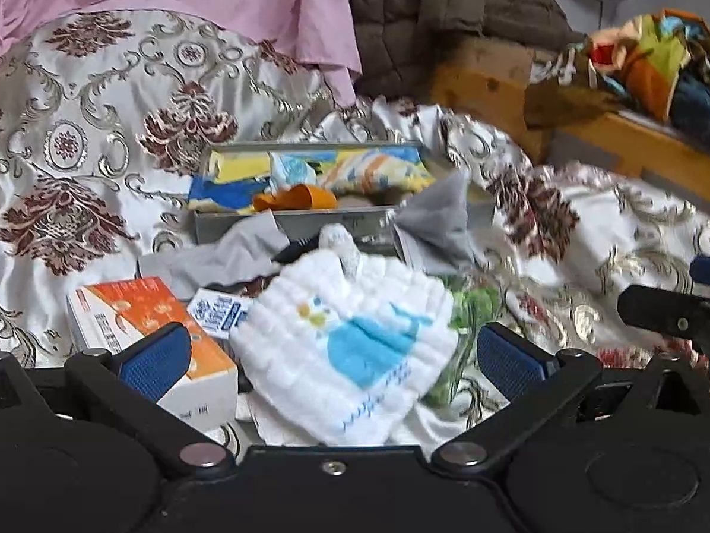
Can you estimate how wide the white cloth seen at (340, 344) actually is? approx. 11.7 centimetres
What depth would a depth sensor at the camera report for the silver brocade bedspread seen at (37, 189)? approx. 42.4 centimetres
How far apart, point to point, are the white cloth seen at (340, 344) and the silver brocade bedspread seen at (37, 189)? approx. 39.6 centimetres
